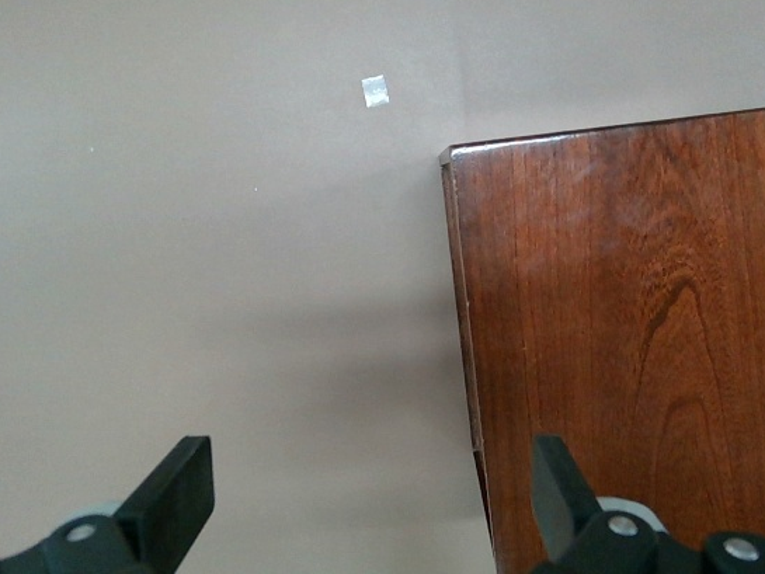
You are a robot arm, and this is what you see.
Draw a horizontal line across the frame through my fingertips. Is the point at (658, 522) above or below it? Below
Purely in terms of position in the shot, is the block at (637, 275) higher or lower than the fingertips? Higher
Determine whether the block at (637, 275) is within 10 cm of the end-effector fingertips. No
